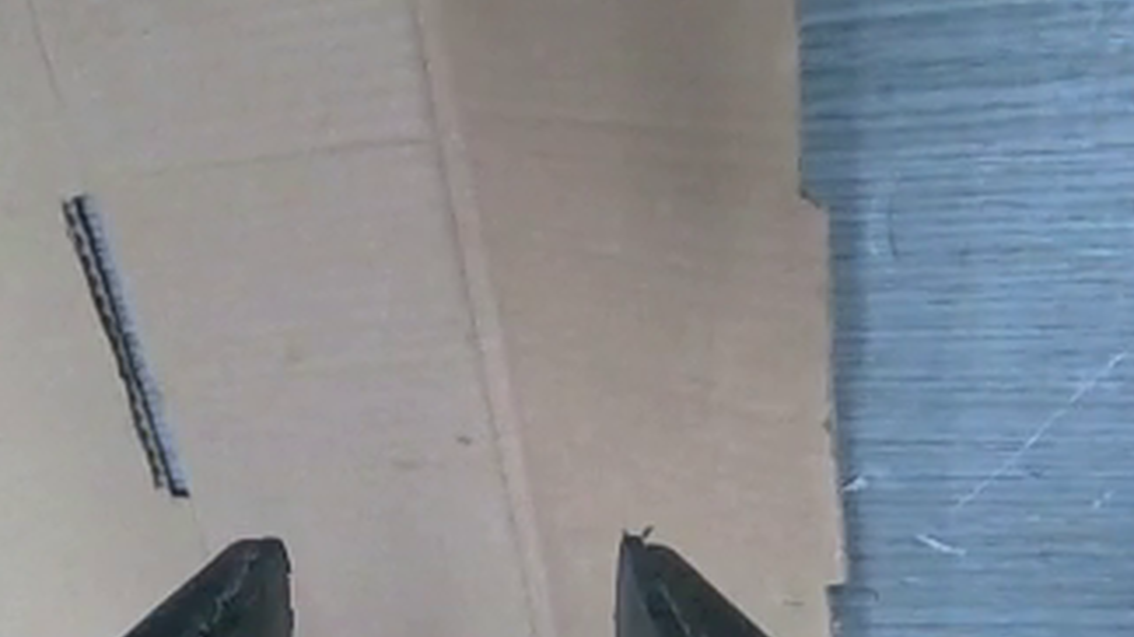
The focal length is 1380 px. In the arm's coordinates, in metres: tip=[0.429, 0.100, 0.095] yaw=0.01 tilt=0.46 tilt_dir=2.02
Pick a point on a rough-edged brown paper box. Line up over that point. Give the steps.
Rough-edged brown paper box: at (397, 47)
Going straight down, the gripper lands at: (553, 287)
Error right in the picture: about -0.025 m
Error up in the picture: about 0.037 m
Picture right, in the arm's axes = (cos(yaw), sin(yaw)) = (cos(0.01), sin(0.01)) = (1.000, 0.010)
Picture up, in the arm's axes = (-sin(yaw), cos(yaw)) = (-0.010, 1.000)
Move = error right * picture right + error up * picture up = -0.025 * (1.000, 0.010) + 0.037 * (-0.010, 1.000) = (-0.025, 0.037) m
Target = tip + move = (0.429, 0.100) + (-0.025, 0.037) = (0.404, 0.137) m
Distance to move = sqrt((-0.025)^2 + 0.037^2) = 0.045 m
Lined up already (within 0.02 m)? 0.045 >= 0.02, so no
